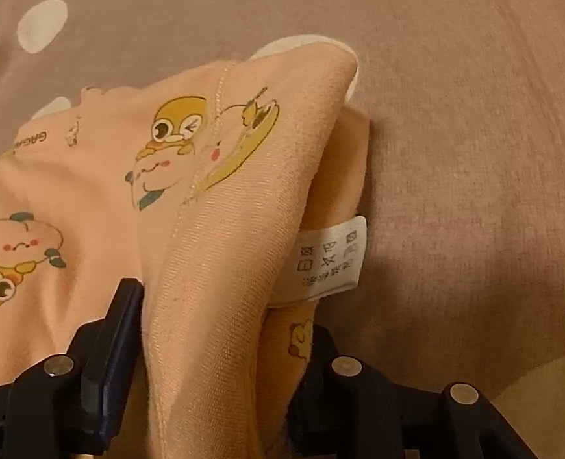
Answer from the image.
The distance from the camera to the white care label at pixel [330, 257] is 10.2 centimeters.
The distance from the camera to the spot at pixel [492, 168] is 11.1 centimeters.
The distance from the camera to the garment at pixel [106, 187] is 14.0 centimeters.
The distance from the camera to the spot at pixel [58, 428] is 5.9 centimeters.
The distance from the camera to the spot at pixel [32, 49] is 31.2 centimeters.
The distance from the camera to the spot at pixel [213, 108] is 13.2 centimeters.
